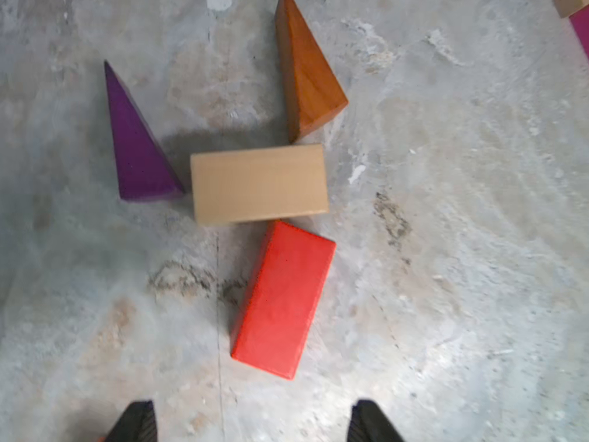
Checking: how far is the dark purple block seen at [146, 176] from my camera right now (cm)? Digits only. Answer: 17
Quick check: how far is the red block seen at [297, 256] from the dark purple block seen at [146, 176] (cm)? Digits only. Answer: 7
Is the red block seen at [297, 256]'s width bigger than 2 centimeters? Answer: yep
